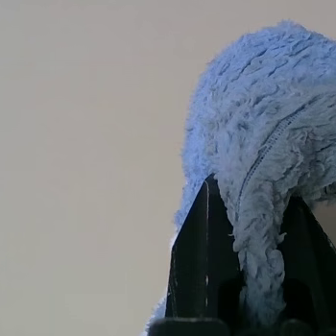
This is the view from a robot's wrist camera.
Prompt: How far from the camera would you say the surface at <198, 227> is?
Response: About 9.6 centimetres

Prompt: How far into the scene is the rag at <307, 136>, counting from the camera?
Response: About 10.0 centimetres

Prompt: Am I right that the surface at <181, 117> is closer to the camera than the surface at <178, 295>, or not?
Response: No

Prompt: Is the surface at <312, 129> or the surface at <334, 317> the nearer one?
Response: The surface at <334, 317>

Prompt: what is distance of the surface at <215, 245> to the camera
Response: About 9.0 centimetres

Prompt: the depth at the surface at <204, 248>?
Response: About 8.9 centimetres

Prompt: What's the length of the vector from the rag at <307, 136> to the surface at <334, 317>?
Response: About 4.8 centimetres

